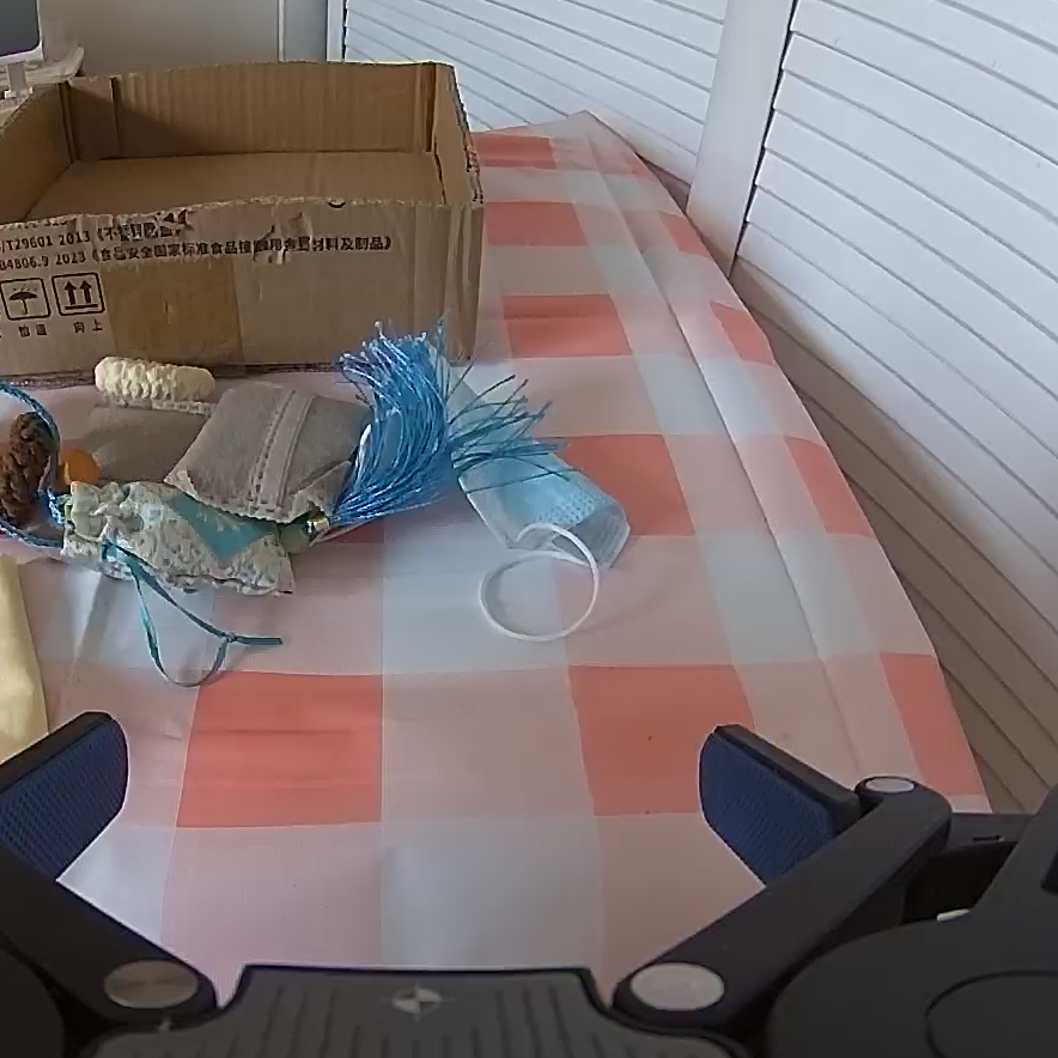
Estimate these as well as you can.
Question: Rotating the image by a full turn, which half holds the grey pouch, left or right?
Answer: left

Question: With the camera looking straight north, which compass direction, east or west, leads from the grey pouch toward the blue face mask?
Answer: east

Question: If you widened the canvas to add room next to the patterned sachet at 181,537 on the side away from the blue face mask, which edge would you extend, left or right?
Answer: left

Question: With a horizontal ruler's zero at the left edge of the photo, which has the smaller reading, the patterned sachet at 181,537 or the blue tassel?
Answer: the patterned sachet

